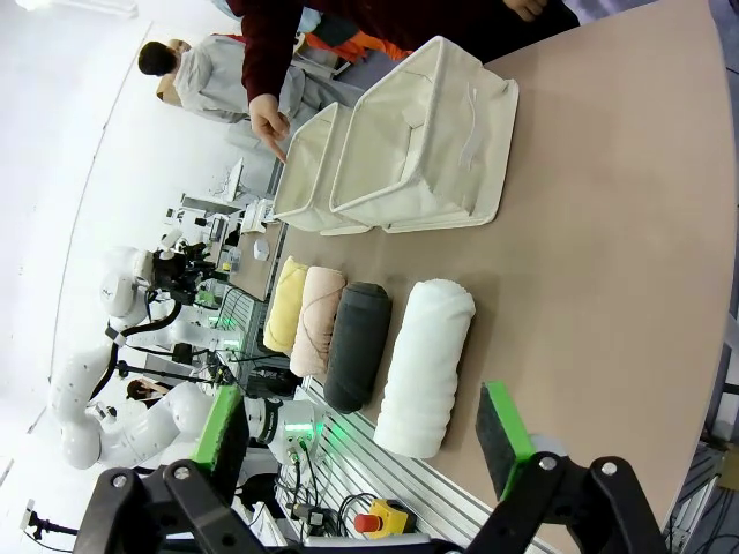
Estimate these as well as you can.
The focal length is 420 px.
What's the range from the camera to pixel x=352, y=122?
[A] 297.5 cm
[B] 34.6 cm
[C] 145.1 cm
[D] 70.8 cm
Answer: D
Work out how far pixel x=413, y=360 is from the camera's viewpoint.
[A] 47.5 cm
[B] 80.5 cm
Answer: A
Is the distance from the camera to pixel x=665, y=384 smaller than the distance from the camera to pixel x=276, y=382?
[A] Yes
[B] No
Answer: A
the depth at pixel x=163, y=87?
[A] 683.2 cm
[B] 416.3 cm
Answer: B
